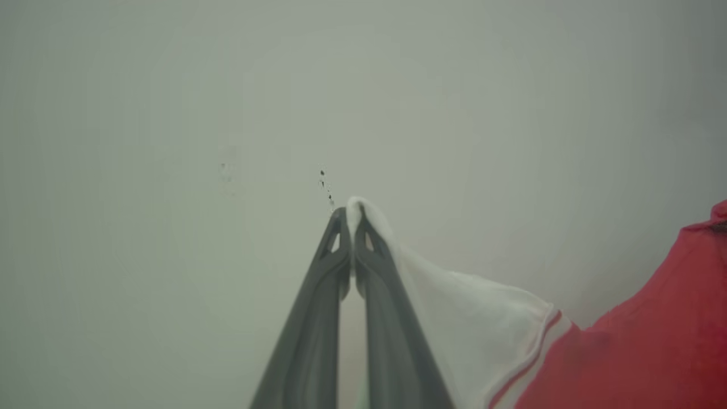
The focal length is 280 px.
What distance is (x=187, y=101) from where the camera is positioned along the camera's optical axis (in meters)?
0.450

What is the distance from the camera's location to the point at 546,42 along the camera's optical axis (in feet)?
1.540

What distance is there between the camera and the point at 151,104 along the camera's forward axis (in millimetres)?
444

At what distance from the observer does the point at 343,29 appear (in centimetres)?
47.7

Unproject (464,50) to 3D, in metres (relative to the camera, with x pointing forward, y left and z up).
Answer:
(0.484, -0.176, 0.254)

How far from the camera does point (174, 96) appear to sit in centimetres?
44.8

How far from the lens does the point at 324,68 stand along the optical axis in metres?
0.475

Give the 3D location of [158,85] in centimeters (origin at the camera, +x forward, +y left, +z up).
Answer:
(44.5, 33.9, 18.0)

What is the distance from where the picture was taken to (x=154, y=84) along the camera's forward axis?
0.444 meters

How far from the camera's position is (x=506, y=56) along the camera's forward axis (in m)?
0.482

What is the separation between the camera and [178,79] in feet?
1.479

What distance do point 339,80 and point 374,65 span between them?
0.220ft

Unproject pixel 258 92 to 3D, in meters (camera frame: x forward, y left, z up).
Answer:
(0.463, 0.178, 0.171)
